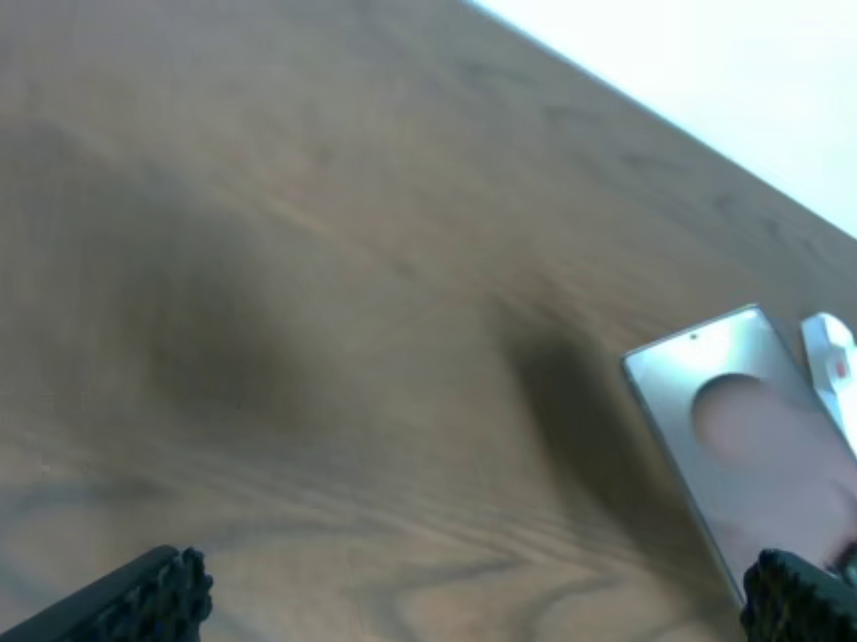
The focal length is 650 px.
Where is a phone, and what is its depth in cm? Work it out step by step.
Location: (780, 489)
Edges: (689, 498), (835, 426)
Span in the image = sqrt((835 - 689)^2 + (498 - 426)^2) = 163 px
Actual span ≈ 7.5 cm
Depth = focal length * actual span / span in the image = 650 * 7.5 / 163 = 29.9 cm
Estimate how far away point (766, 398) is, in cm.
29.9
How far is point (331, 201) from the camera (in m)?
0.45
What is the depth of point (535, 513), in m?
0.44
